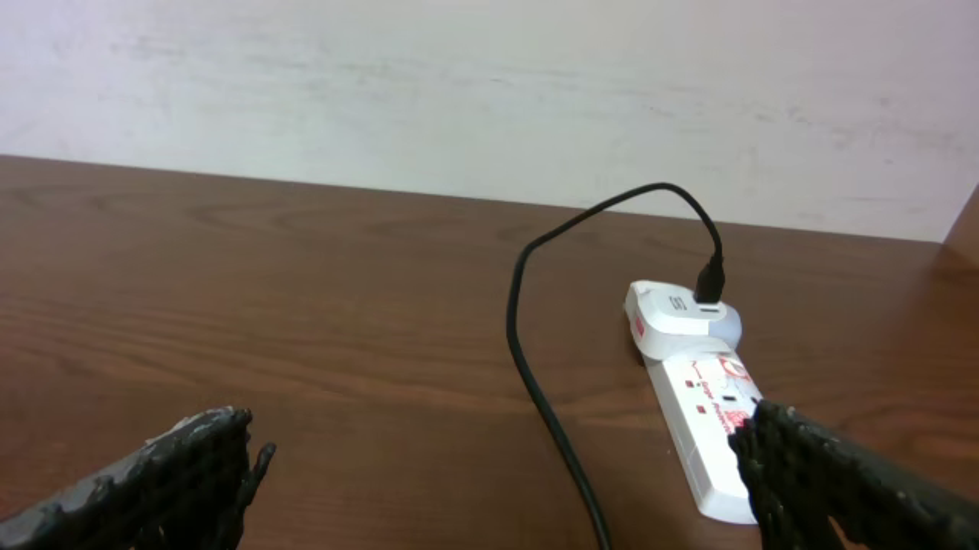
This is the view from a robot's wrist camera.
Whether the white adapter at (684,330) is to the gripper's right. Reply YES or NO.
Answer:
YES
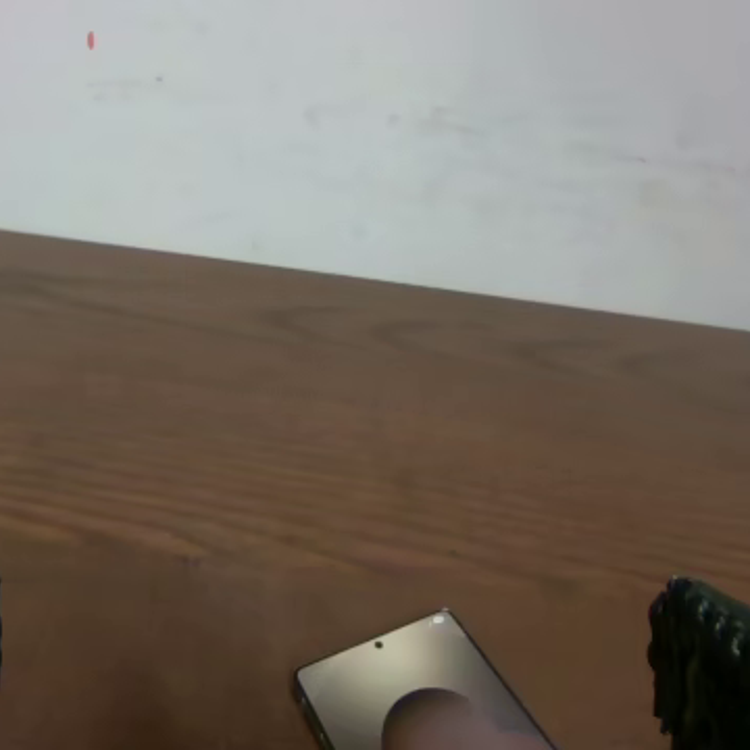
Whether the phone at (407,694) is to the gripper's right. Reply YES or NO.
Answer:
YES
